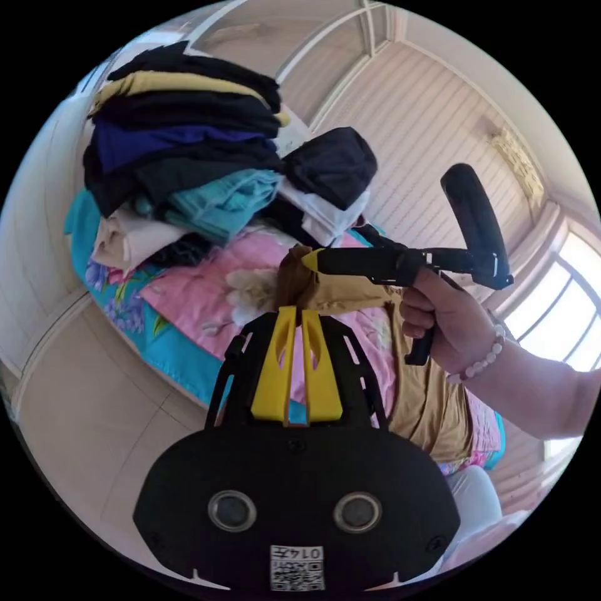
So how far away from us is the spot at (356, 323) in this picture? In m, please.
Approximately 0.387 m.
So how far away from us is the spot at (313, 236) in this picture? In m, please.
Approximately 0.448 m.
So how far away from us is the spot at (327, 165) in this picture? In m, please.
Approximately 0.390 m.
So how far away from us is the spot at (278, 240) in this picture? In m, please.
Approximately 0.439 m.
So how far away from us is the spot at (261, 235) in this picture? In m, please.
Approximately 0.422 m.
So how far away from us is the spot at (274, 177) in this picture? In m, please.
Approximately 0.309 m.
